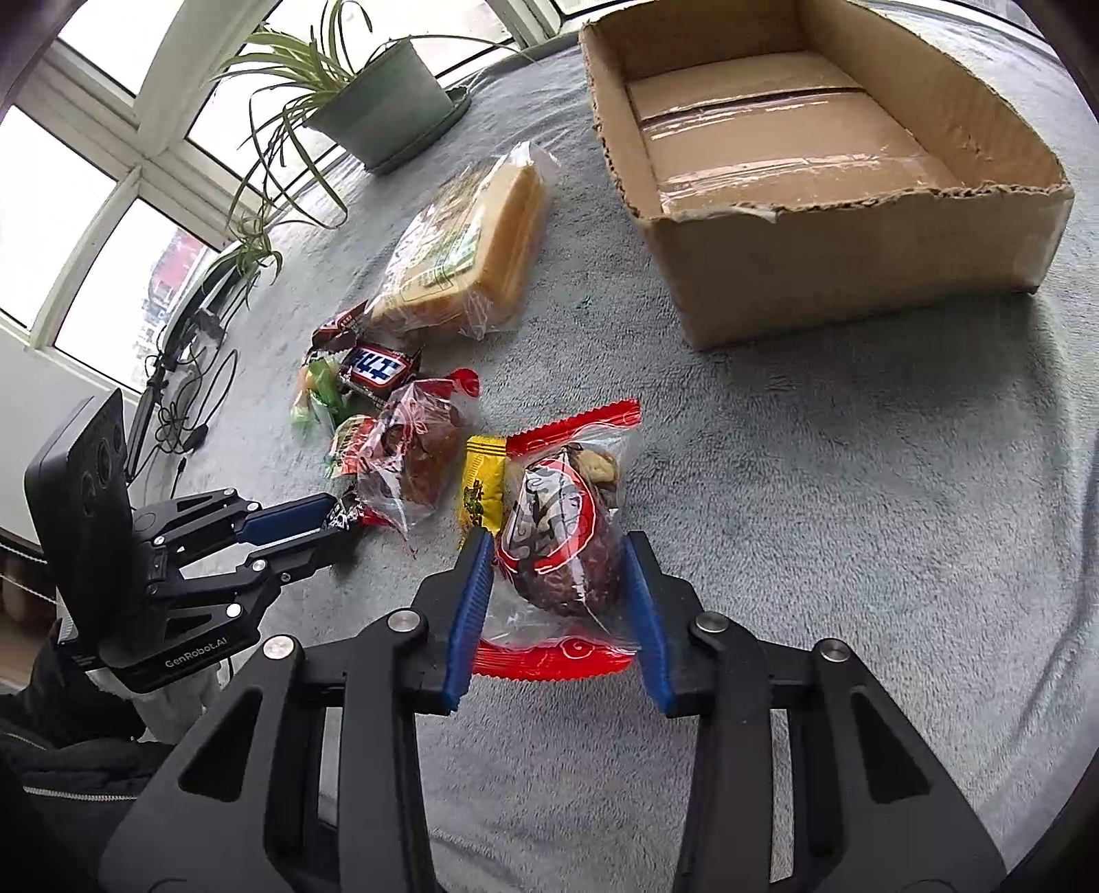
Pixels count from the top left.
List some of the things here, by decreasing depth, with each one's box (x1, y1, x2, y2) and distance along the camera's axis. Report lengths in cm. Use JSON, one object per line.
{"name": "brown candy bar", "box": [339, 343, 420, 407], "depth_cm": 20.0}
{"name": "packaged bread", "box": [367, 142, 556, 339], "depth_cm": 17.7}
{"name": "yellow candy wrapper", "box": [457, 436, 506, 536], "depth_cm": 13.7}

